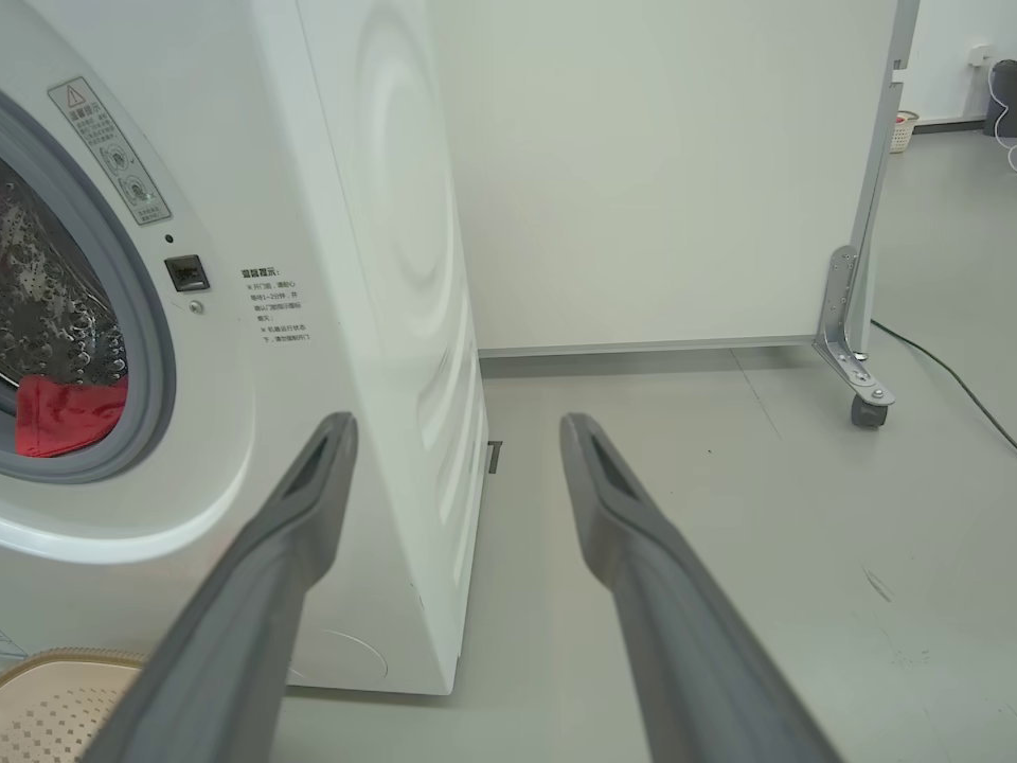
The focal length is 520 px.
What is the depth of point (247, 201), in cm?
25.5
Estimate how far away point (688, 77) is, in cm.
67.4
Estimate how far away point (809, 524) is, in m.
0.624
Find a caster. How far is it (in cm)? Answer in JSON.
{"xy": [869, 414], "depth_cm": 72.7}
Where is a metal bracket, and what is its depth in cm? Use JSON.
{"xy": [832, 340], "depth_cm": 83.7}
